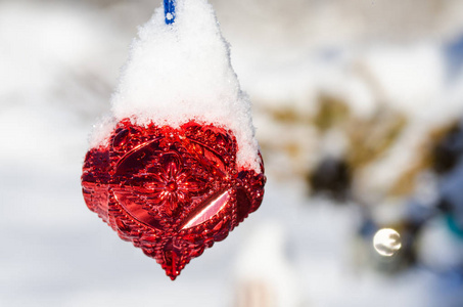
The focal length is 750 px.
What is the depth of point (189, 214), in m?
0.295
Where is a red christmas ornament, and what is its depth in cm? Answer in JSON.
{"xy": [170, 189], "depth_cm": 28.7}
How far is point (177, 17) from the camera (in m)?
0.297
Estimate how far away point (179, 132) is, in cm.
28.3
